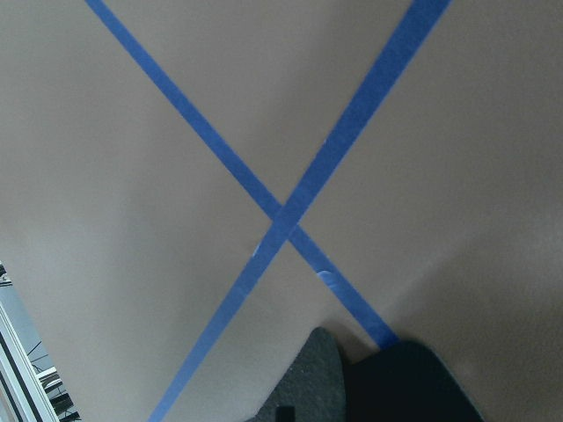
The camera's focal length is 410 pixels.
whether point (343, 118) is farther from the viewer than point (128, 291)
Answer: nope
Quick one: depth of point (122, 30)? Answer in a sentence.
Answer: Point (122, 30) is at a depth of 9.1 inches.
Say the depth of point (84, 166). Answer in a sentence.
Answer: From the lens, point (84, 166) is about 12.0 inches away.
